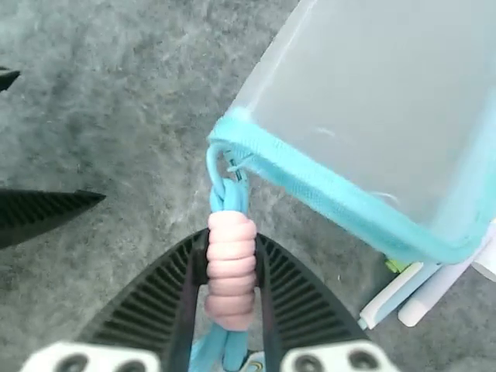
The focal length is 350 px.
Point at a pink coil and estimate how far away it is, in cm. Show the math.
Pixel: (229, 301)
Edges: (229, 329), (232, 211)
Size in pixels = sqrt((232 - 229)**2 + (329 - 211)**2) = 118 px
True size ~ 4.0 cm
Distance from the camera = focal length * true size / size in pixels = 350 * 4.0 / 118 = 11.9 cm
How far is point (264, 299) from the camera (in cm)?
10.2
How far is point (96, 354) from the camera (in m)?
0.073
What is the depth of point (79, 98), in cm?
19.9
